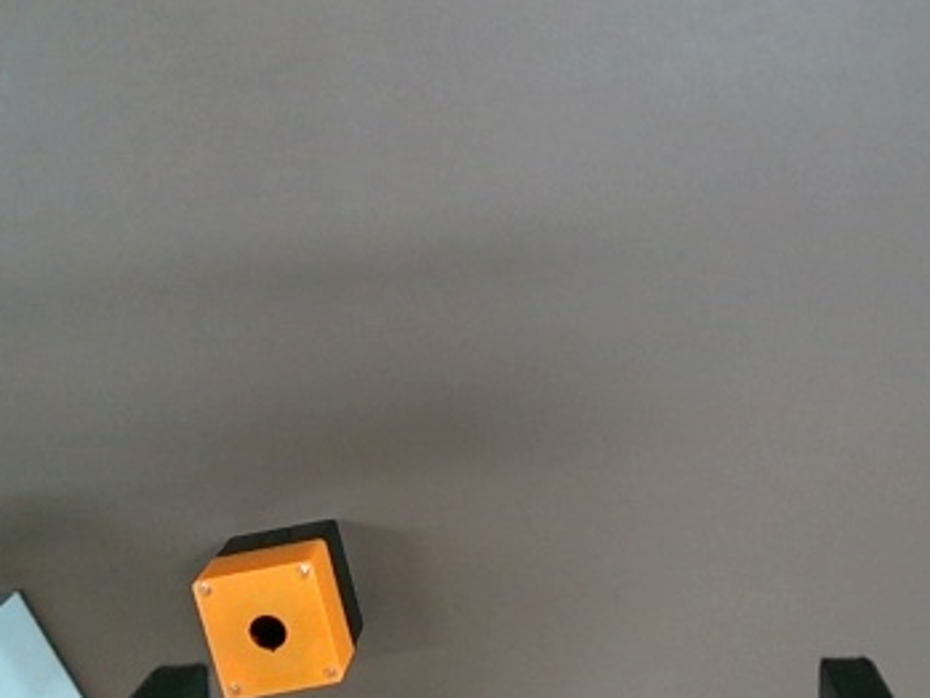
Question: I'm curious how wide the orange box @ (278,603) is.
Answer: About 9.0 centimeters across.

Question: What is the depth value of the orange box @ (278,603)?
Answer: It's roughly 60.2 centimeters from the lens.

